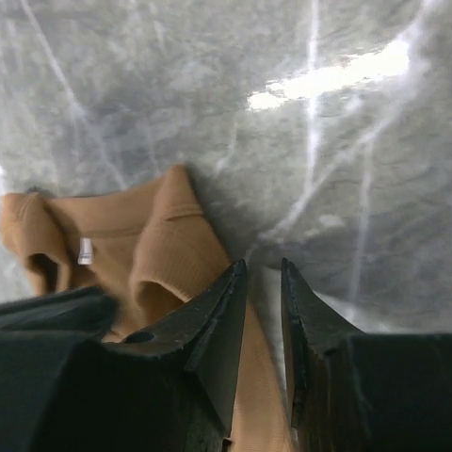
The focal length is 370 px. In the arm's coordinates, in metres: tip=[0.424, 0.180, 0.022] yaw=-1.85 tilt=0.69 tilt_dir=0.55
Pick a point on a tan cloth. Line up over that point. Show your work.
Tan cloth: at (158, 253)
Where the gripper would land: (271, 263)
Error right in the image ≈ -0.037 m
Error up in the image ≈ 0.006 m
Image right, in the arm's axes = (cos(yaw), sin(yaw)) = (cos(-1.85), sin(-1.85)) = (-0.276, -0.961)
Image up, in the arm's axes = (-sin(yaw), cos(yaw)) = (0.961, -0.276)
Move = error right · image right + error up · image up = -0.037 · (-0.276, -0.961) + 0.006 · (0.961, -0.276) = (0.016, 0.034) m
Target = tip + move = (0.424, 0.180) + (0.016, 0.034) = (0.440, 0.214) m
Distance to move = √(0.016² + 0.034²) = 0.038 m
Lined up before moving (within 0.02 m)? 0.038 ≥ 0.02, so no
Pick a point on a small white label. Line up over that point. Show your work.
Small white label: at (85, 258)
Where the gripper would land: (271, 263)
Error right in the image ≈ -0.115 m
Error up in the image ≈ -0.026 m
Image right, in the arm's axes = (cos(yaw), sin(yaw)) = (cos(-1.85), sin(-1.85)) = (-0.276, -0.961)
Image up, in the arm's axes = (-sin(yaw), cos(yaw)) = (0.961, -0.276)
Move = error right · image right + error up · image up = -0.115 · (-0.276, -0.961) + (-0.026) · (0.961, -0.276) = (0.007, 0.118) m
Target = tip + move = (0.424, 0.180) + (0.007, 0.118) = (0.431, 0.298) m
Distance to move = √(0.007² + 0.118²) = 0.118 m
Lined up before moving (within 0.02 m)? 0.118 ≥ 0.02, so no
